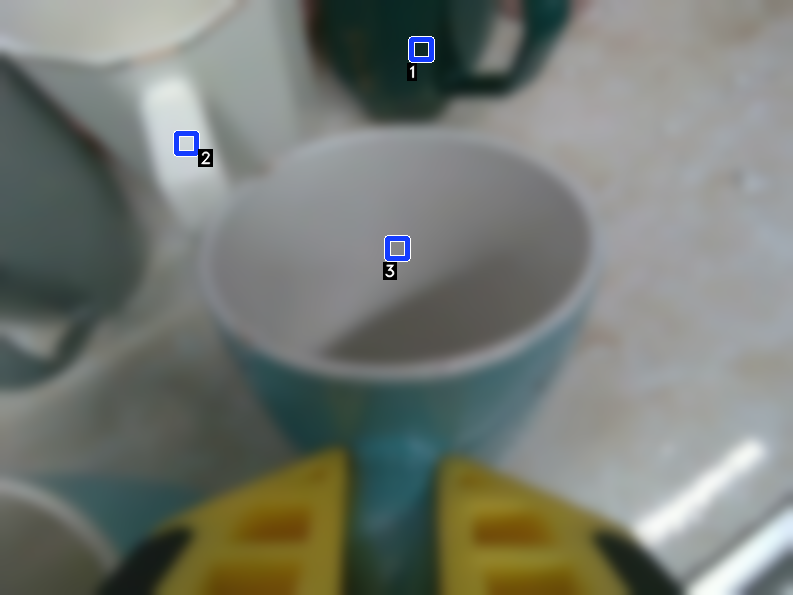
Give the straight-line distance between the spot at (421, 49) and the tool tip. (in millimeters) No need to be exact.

151

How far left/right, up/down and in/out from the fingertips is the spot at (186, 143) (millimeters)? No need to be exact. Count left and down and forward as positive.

[48, -56, 48]

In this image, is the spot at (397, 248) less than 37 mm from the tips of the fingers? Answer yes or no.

no

